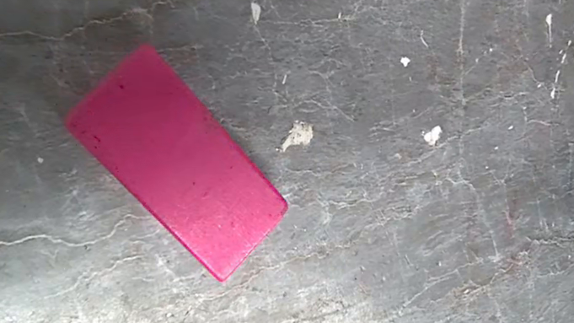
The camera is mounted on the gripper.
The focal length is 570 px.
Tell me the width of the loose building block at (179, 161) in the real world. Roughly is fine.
28 mm
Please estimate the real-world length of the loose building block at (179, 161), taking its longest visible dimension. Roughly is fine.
60 mm
